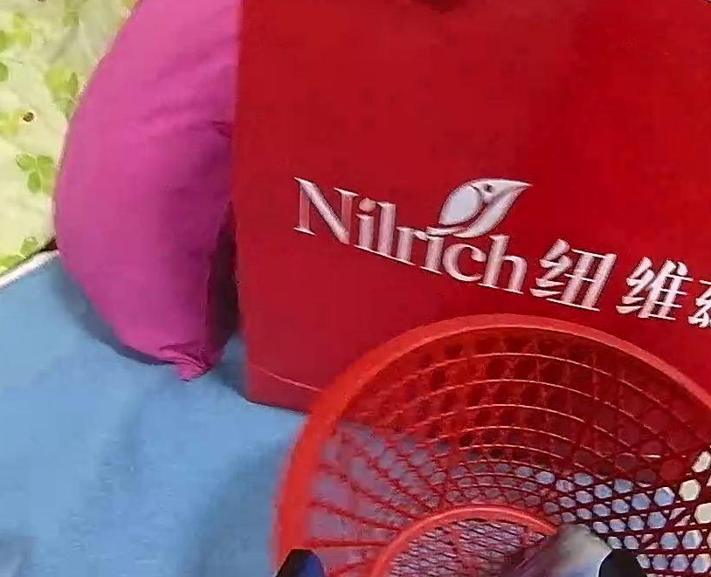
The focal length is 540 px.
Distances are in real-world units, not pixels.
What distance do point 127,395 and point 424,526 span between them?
26.5cm

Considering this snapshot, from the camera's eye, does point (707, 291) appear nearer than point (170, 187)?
Yes

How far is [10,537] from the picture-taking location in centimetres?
29.3

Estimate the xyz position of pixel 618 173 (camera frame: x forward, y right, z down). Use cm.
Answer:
(21.7, 11.3, -5.7)

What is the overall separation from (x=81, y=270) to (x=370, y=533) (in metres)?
0.39

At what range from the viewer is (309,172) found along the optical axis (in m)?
0.28

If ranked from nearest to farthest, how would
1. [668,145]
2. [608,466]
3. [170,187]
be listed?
[668,145] → [608,466] → [170,187]

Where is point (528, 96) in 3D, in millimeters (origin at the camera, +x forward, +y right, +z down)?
(211, 68, -85)

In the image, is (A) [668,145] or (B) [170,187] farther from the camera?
(B) [170,187]

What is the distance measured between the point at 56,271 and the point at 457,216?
0.57 metres

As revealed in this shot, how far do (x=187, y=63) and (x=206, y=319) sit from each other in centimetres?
21.4

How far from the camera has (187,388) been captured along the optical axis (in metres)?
0.42

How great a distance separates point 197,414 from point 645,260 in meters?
0.33

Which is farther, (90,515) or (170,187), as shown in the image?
(170,187)

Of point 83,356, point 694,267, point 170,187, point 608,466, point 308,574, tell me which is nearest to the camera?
point 308,574

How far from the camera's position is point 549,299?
263 millimetres

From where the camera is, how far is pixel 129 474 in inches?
13.57

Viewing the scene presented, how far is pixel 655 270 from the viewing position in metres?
0.24

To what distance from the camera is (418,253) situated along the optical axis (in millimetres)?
275

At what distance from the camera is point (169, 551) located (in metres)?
0.30

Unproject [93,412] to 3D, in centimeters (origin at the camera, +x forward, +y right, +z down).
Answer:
(39.8, -21.9, 8.7)

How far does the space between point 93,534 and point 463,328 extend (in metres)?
0.27

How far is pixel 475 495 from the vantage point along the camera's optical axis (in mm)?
318
